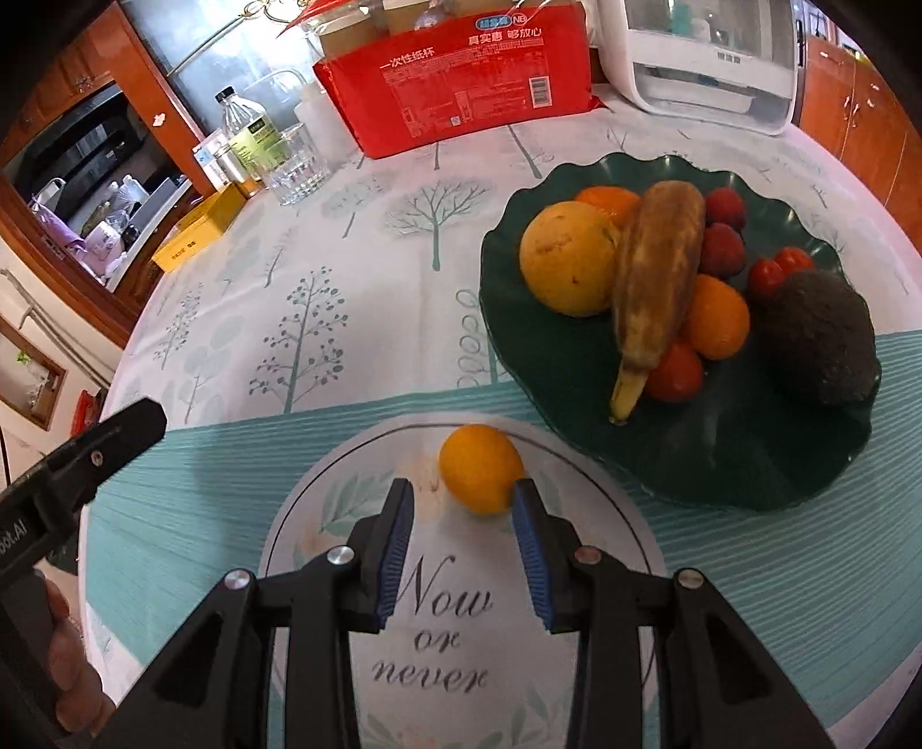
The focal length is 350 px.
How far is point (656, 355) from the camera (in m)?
0.107
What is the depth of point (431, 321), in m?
0.199
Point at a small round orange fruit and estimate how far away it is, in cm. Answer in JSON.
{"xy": [481, 476], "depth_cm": 12.6}
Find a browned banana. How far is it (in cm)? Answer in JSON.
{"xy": [651, 288], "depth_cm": 10.0}
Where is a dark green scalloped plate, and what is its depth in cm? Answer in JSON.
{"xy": [749, 461], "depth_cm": 10.7}
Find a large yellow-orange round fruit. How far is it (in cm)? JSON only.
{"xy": [567, 257], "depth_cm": 13.1}
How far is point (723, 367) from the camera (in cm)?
13.3
